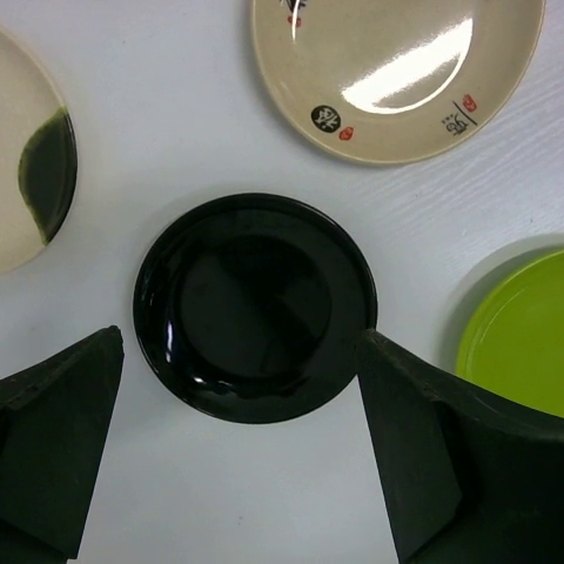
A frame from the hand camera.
If this photo were printed on thin paper, held up to a light and viewed from the back, on which side would the lime green plate located at (552,328) be: right or left?
Left.
Compared with the spot now at the image centre, does the lime green plate located at (552,328) slip out of the picture later or earlier when the camera turns right?
Later.
Turning the picture 90 degrees anticlockwise into portrait, which half would hold the beige speckled plate located at (394,69), the bottom or top?
Top.
